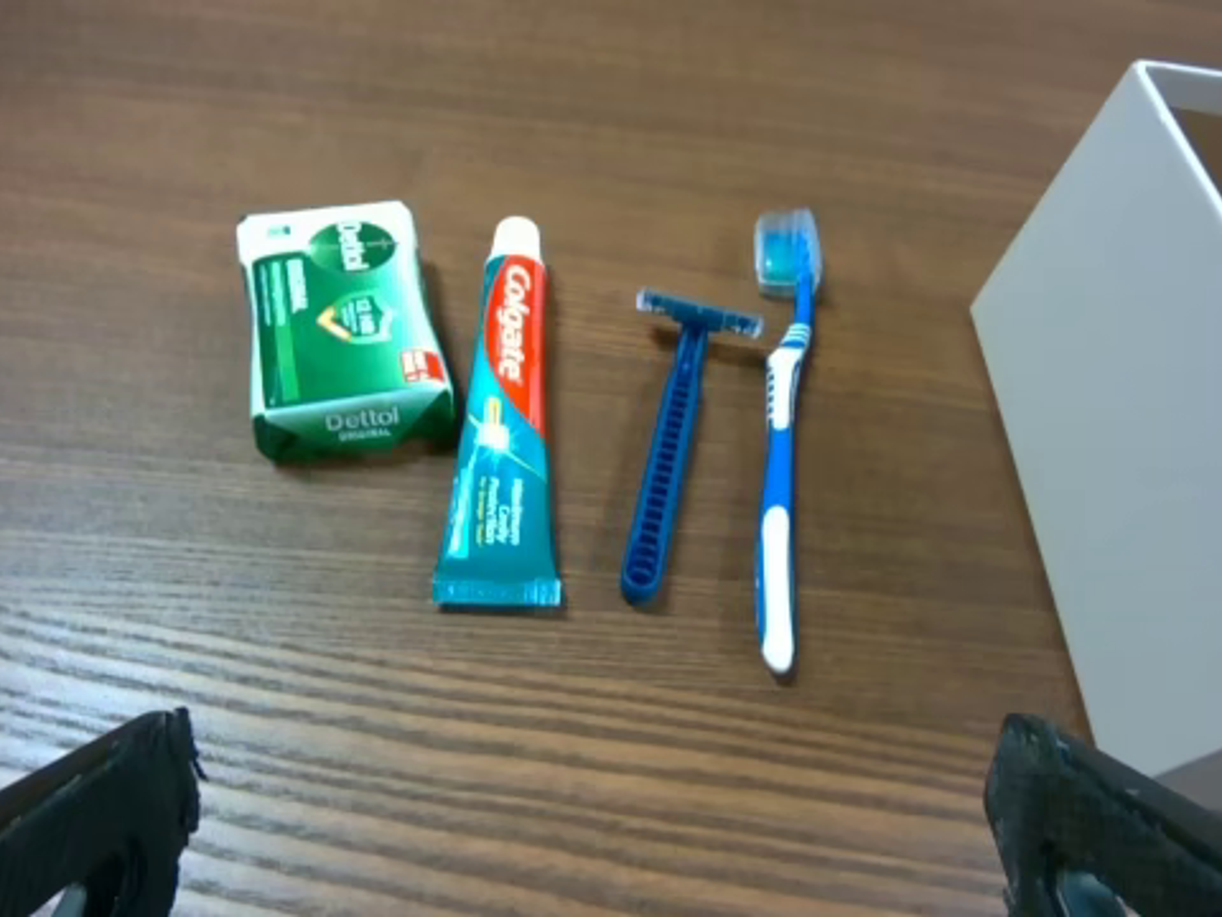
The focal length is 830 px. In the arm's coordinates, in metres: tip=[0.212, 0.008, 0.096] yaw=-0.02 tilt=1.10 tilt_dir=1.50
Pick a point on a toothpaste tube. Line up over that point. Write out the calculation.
Toothpaste tube: pixel (497, 569)
Going straight down, the gripper lands at: (535, 906)
Offset right in the image ≈ -0.016 m
Offset up in the image ≈ 0.081 m
Image right, in the arm's axes = (cos(yaw), sin(yaw)) = (cos(-0.02), sin(-0.02)) = (1.000, -0.020)
Image up, in the arm's axes = (-sin(yaw), cos(yaw)) = (0.020, 1.000)
Move = offset right · image right + offset up · image up = -0.016 · (1.000, -0.020) + 0.081 · (0.020, 1.000) = (-0.014, 0.081) m
Target = tip + move = (0.212, 0.008) + (-0.014, 0.081) = (0.198, 0.089) m
Distance to move = √((-0.014)² + 0.081²) = 0.082 m
Lined up already (within 0.02 m)? 0.082 ≥ 0.02, so no
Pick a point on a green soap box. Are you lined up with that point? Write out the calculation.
Green soap box: pixel (350, 370)
Going straight down, the gripper lands at: (535, 906)
Offset right in the image ≈ -0.063 m
Offset up in the image ≈ 0.131 m
Image right, in the arm's axes = (cos(yaw), sin(yaw)) = (cos(-0.02), sin(-0.02)) = (1.000, -0.020)
Image up, in the arm's axes = (-sin(yaw), cos(yaw)) = (0.020, 1.000)
Move = offset right · image right + offset up · image up = -0.063 · (1.000, -0.020) + 0.131 · (0.020, 1.000) = (-0.060, 0.132) m
Target = tip + move = (0.212, 0.008) + (-0.060, 0.132) = (0.152, 0.140) m
Distance to move = √((-0.060)² + 0.132²) = 0.145 m
Lined up (within 0.02 m)? 0.145 ≥ 0.02, so no
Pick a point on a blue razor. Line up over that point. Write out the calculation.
Blue razor: pixel (706, 319)
Going straight down, the gripper lands at: (535, 906)
Offset right in the image ≈ 0.047 m
Offset up in the image ≈ 0.180 m
Image right, in the arm's axes = (cos(yaw), sin(yaw)) = (cos(-0.02), sin(-0.02)) = (1.000, -0.020)
Image up, in the arm's axes = (-sin(yaw), cos(yaw)) = (0.020, 1.000)
Move = offset right · image right + offset up · image up = 0.047 · (1.000, -0.020) + 0.180 · (0.020, 1.000) = (0.051, 0.179) m
Target = tip + move = (0.212, 0.008) + (0.051, 0.179) = (0.263, 0.187) m
Distance to move = √(0.051² + 0.179²) = 0.186 m
Lined up already (within 0.02 m)? 0.186 ≥ 0.02, so no
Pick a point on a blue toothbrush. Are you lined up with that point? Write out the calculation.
Blue toothbrush: pixel (785, 230)
Going straight down, the gripper lands at: (535, 906)
Offset right in the image ≈ 0.083 m
Offset up in the image ≈ 0.237 m
Image right, in the arm's axes = (cos(yaw), sin(yaw)) = (cos(-0.02), sin(-0.02)) = (1.000, -0.020)
Image up, in the arm's axes = (-sin(yaw), cos(yaw)) = (0.020, 1.000)
Move = offset right · image right + offset up · image up = 0.083 · (1.000, -0.020) + 0.237 · (0.020, 1.000) = (0.088, 0.235) m
Target = tip + move = (0.212, 0.008) + (0.088, 0.235) = (0.300, 0.243) m
Distance to move = √(0.088² + 0.235²) = 0.251 m
Lined up (within 0.02 m)? 0.251 ≥ 0.02, so no
